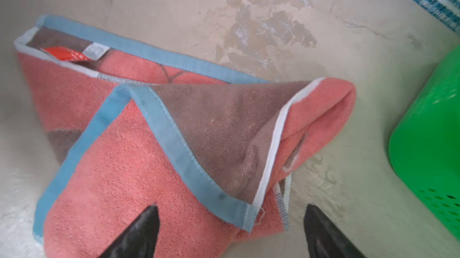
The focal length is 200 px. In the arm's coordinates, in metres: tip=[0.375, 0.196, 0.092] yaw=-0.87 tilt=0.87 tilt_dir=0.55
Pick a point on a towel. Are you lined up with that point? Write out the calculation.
Towel: pixel (169, 130)
Where the gripper would land if it went straight down: (219, 212)
Gap right in the image ≈ -0.035 m
Gap up in the image ≈ 0.048 m
Image right, in the arm's axes = (cos(yaw), sin(yaw)) = (cos(-0.87), sin(-0.87)) = (0.645, -0.764)
Image up, in the arm's axes = (-sin(yaw), cos(yaw)) = (0.764, 0.645)
Move = gap right * image right + gap up * image up = -0.035 * (0.645, -0.764) + 0.048 * (0.764, 0.645) = (0.014, 0.058) m
Target = tip + move = (0.375, 0.196) + (0.014, 0.058) = (0.389, 0.254) m
Length of the move = sqrt(0.014^2 + 0.058^2) = 0.060 m
Lined up (within 0.02 m)? 0.060 >= 0.02, so no
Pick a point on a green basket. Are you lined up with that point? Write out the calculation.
Green basket: pixel (450, 160)
Where the gripper would land if it went straight down: (219, 212)
Gap right in the image ≈ 0.159 m
Gap up in the image ≈ 0.031 m
Image right, in the arm's axes = (cos(yaw), sin(yaw)) = (cos(-0.87), sin(-0.87)) = (0.645, -0.764)
Image up, in the arm's axes = (-sin(yaw), cos(yaw)) = (0.764, 0.645)
Move = gap right * image right + gap up * image up = 0.159 * (0.645, -0.764) + 0.031 * (0.764, 0.645) = (0.126, -0.101) m
Target = tip + move = (0.375, 0.196) + (0.126, -0.101) = (0.501, 0.095) m
Length of the move = sqrt(0.126^2 + (-0.101)^2) = 0.161 m
Lined up (within 0.02 m)? 0.161 >= 0.02, so no
